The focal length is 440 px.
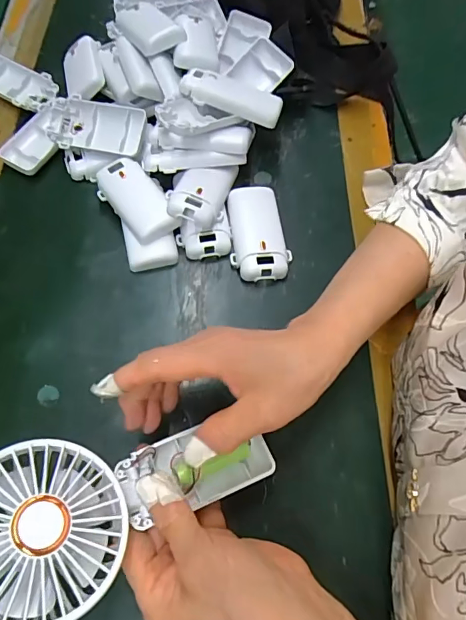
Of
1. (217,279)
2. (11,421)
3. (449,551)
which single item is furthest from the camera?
(217,279)

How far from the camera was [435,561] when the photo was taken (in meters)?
0.22

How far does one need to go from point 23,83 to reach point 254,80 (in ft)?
0.84

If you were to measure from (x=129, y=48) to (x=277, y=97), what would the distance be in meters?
0.15

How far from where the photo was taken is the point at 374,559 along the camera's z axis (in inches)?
11.75

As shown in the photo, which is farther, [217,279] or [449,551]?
[217,279]

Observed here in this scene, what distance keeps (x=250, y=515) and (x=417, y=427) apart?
0.409 ft

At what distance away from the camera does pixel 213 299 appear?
1.216 feet

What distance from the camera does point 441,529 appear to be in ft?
0.73

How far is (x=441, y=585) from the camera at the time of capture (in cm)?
20.9

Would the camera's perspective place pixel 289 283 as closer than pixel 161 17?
Yes

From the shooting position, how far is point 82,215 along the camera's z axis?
1.328 feet

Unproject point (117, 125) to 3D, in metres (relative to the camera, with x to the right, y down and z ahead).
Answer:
(-0.110, -0.175, 0.413)

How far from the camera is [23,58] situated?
0.49m

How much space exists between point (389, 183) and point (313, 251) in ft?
0.31

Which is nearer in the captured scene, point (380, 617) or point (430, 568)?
point (430, 568)

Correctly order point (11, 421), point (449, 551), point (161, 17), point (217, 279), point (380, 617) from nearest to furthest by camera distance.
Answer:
point (449, 551) → point (380, 617) → point (11, 421) → point (217, 279) → point (161, 17)

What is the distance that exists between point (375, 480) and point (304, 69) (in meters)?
0.41

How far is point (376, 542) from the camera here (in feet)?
1.00

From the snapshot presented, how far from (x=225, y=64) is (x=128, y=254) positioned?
0.23m

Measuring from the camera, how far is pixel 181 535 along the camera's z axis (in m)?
0.21

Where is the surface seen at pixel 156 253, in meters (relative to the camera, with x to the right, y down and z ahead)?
(-0.067, -0.049, 0.378)

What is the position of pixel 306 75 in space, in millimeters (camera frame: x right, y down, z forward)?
(74, -247, 480)
